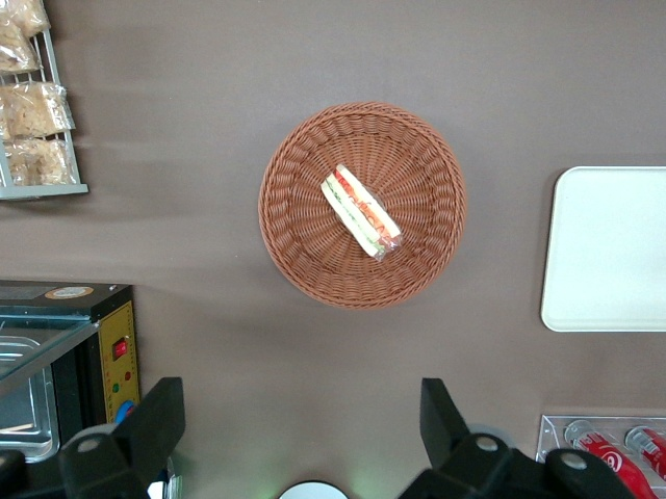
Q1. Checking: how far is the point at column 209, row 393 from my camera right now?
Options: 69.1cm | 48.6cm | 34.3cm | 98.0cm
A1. 69.1cm

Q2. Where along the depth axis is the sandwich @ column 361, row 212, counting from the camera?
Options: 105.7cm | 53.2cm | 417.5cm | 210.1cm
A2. 53.2cm

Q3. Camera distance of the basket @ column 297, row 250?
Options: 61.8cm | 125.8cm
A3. 61.8cm

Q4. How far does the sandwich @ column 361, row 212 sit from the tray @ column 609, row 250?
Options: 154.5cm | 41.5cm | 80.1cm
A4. 41.5cm

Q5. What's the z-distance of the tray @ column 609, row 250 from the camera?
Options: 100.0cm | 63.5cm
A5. 63.5cm

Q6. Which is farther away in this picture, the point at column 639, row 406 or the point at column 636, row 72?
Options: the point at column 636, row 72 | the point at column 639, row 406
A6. the point at column 639, row 406

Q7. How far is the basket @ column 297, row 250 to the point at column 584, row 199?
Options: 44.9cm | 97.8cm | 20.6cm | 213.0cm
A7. 44.9cm

